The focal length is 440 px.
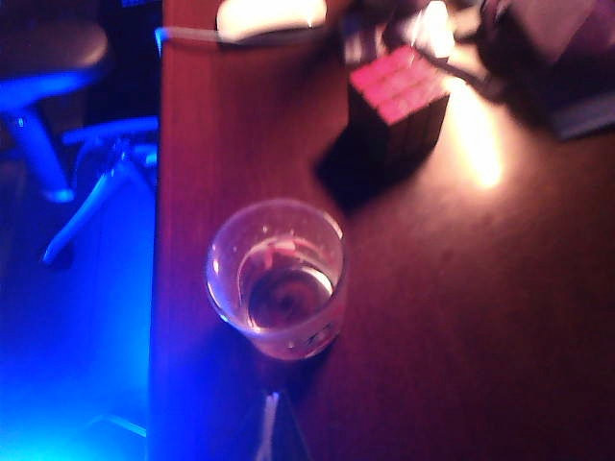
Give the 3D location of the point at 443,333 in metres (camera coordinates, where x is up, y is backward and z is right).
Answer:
(-0.073, -0.305, 0.091)

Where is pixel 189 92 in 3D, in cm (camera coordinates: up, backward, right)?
(13.2, -42.3, -11.9)

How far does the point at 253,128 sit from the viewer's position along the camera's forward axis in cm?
39.8

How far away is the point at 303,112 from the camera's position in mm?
402

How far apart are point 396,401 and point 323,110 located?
0.25m

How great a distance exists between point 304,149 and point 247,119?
0.210 feet

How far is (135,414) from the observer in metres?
1.03

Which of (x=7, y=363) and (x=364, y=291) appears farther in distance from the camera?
(x=7, y=363)

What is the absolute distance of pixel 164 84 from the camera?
429 millimetres

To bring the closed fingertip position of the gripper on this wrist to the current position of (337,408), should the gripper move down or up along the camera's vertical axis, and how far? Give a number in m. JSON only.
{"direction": "down", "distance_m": 0.081}

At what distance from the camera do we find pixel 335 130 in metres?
0.39

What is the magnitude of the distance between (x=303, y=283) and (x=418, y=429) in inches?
4.83

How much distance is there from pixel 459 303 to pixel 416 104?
149 mm

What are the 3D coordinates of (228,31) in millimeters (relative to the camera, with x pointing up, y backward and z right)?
(201, -446, -86)

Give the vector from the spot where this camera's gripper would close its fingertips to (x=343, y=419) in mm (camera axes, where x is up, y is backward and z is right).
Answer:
(-86, -189, 29)

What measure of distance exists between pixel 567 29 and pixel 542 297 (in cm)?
21.6

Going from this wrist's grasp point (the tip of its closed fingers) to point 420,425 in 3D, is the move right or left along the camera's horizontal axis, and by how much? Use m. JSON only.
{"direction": "right", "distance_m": 0.077}

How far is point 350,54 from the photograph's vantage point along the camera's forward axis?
429 millimetres

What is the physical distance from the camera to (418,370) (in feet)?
0.97

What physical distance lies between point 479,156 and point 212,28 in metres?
0.30

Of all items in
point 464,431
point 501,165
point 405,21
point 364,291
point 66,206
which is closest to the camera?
point 464,431

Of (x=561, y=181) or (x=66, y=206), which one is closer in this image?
(x=561, y=181)

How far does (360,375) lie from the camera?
11.66 inches

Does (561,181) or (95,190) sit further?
(95,190)

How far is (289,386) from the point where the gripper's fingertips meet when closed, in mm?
212

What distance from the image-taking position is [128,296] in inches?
45.82

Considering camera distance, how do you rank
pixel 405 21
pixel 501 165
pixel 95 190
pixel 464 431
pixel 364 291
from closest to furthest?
pixel 464 431, pixel 364 291, pixel 501 165, pixel 405 21, pixel 95 190
